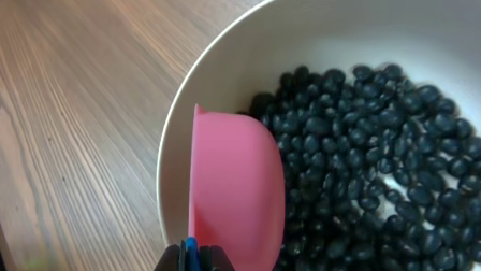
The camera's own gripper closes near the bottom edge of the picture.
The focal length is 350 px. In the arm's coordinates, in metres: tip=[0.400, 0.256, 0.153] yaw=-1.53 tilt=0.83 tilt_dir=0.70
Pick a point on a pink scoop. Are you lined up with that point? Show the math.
Pink scoop: at (236, 171)
Where the gripper would land if lowered straight down: (245, 250)
Gap right in the picture ≈ -0.001 m
Gap up in the picture ≈ 0.027 m
Picture right, in the arm's axes = (cos(yaw), sin(yaw)) = (cos(-1.53), sin(-1.53)) = (0.041, -0.999)
Picture up, in the arm's axes = (-sin(yaw), cos(yaw)) = (0.999, 0.041)
Move = gap right · picture right + gap up · picture up = -0.001 · (0.041, -0.999) + 0.027 · (0.999, 0.041) = (0.027, 0.002) m
New position = tip + move = (0.400, 0.256) + (0.027, 0.002) = (0.427, 0.258) m
Distance to move = √(0.027² + 0.002²) = 0.027 m
Lined up (within 0.02 m)? 0.027 ≥ 0.02, so no
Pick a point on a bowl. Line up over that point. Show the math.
Bowl: at (420, 20)
Where the gripper would land if lowered straight down: (245, 250)
Gap right in the picture ≈ 0.060 m
Gap up in the picture ≈ 0.092 m
Picture right, in the arm's axes = (cos(yaw), sin(yaw)) = (cos(-1.53), sin(-1.53)) = (0.041, -0.999)
Picture up, in the arm's axes = (-sin(yaw), cos(yaw)) = (0.999, 0.041)
Move = gap right · picture right + gap up · picture up = 0.060 · (0.041, -0.999) + 0.092 · (0.999, 0.041) = (0.094, -0.056) m
New position = tip + move = (0.400, 0.256) + (0.094, -0.056) = (0.494, 0.200) m
Distance to move = √(0.094² + (-0.056)²) = 0.109 m
Lined up before moving (within 0.02 m)? 0.109 ≥ 0.02, so no
